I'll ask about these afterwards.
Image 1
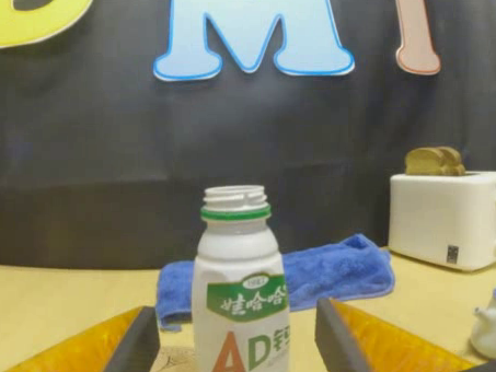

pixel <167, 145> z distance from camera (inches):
22.9
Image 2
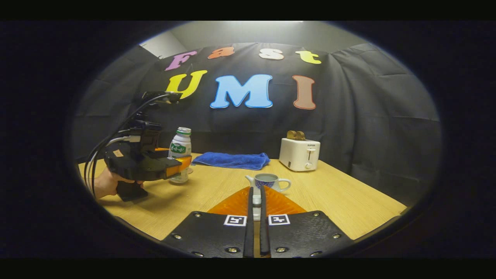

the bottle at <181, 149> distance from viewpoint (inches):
11.2
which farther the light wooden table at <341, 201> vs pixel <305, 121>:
pixel <305, 121>
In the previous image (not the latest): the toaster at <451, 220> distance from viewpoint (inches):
19.5
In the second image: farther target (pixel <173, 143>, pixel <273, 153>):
pixel <273, 153>
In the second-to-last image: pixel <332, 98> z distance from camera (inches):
23.9
